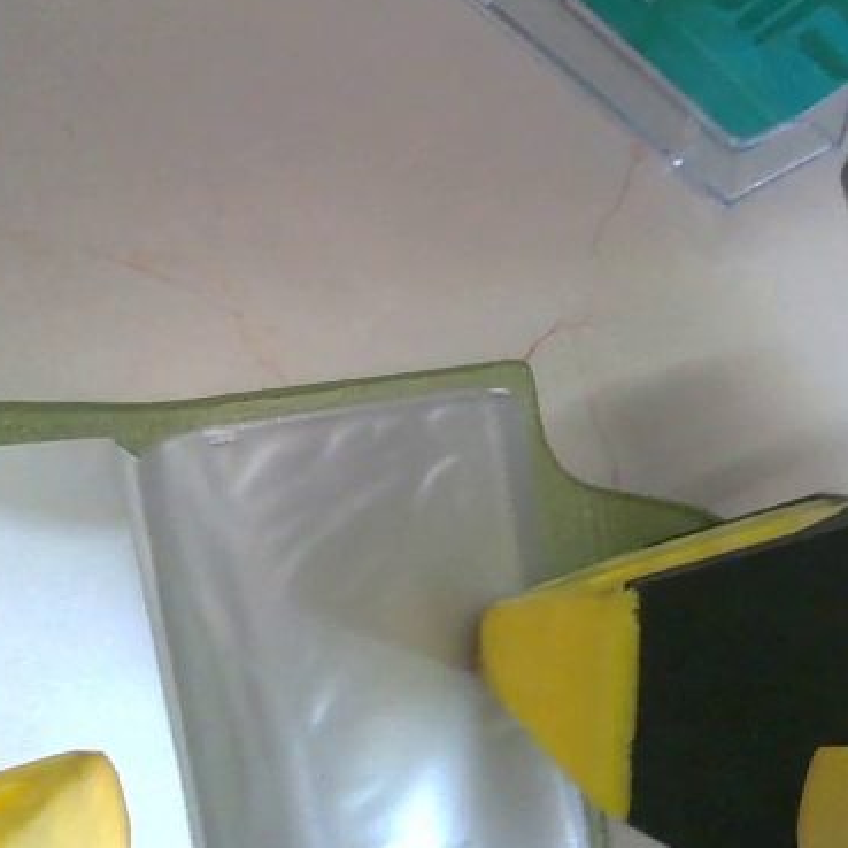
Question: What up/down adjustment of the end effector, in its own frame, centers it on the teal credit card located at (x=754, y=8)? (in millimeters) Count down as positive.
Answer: -76

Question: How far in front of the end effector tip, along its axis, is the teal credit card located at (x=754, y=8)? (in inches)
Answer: 5.7

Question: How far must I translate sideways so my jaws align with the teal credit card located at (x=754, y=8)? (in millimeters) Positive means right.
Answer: 63

